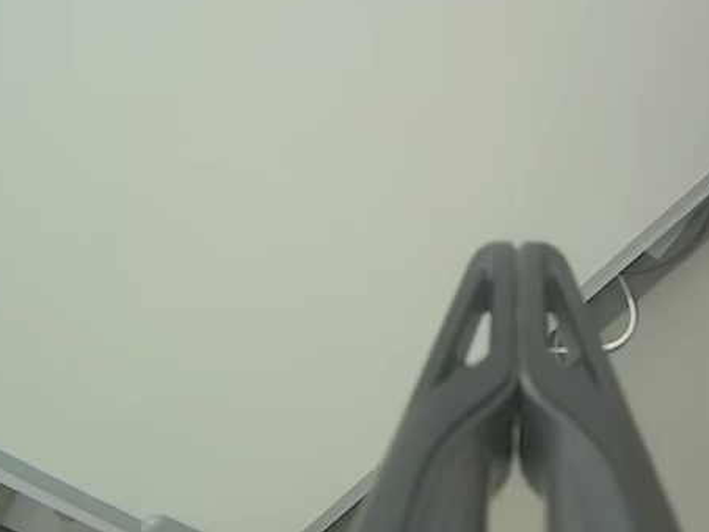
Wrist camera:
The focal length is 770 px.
(1) please estimate depth for the spot at pixel <389, 10>
I need it in millimetres. Tell me briefly.
Solution: About 702 millimeters from the camera.
(2) For this image, determine the depth of the spot at pixel <413, 87>. I need it in millimetres. Tell me briefly.
Solution: Approximately 738 millimeters.
(3) depth of the spot at pixel <421, 240>
I need it in millimetres. Tell me briefly.
Solution: Roughly 827 millimeters.
(4) Give the depth of the spot at pixel <292, 517> relative to the camera. I need it in millimetres. Tell me briefly.
Solution: It's 1055 millimeters away.
(5) Depth to the spot at pixel <72, 225>, please. I need it in millimetres. Tell me briefly.
Solution: 837 millimeters from the camera.
(6) What's the depth to the spot at pixel <221, 276>? I need it in millimetres. Tell me briefly.
Solution: Approximately 862 millimeters.
(7) Estimate the real-world distance between the spot at pixel <389, 10> and the spot at pixel <292, 517>. I need it in millimetres. Tell me briefly.
Solution: That's roughly 670 millimeters.
